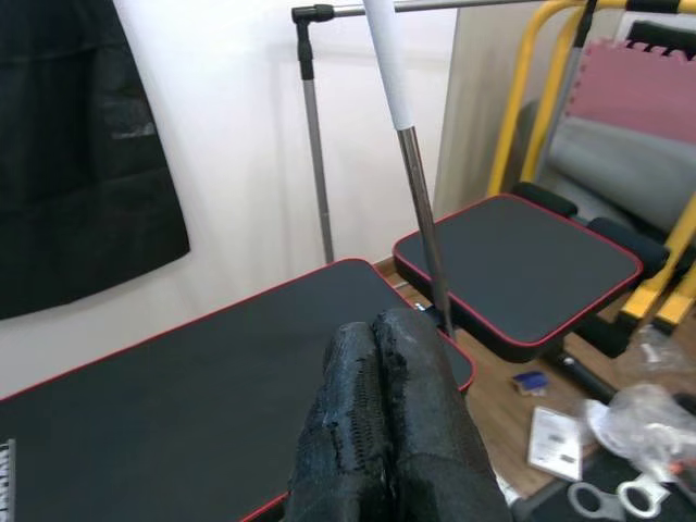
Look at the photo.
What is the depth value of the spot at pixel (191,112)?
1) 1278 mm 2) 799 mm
2) 799 mm
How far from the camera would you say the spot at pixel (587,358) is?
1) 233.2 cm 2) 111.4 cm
2) 111.4 cm
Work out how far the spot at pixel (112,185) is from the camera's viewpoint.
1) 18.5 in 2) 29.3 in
2) 29.3 in
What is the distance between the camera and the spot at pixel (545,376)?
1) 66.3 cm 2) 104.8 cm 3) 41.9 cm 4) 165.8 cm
2) 104.8 cm
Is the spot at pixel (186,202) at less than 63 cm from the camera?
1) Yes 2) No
2) No
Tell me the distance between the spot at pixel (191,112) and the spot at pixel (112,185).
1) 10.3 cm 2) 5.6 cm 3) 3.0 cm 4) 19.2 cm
4) 19.2 cm
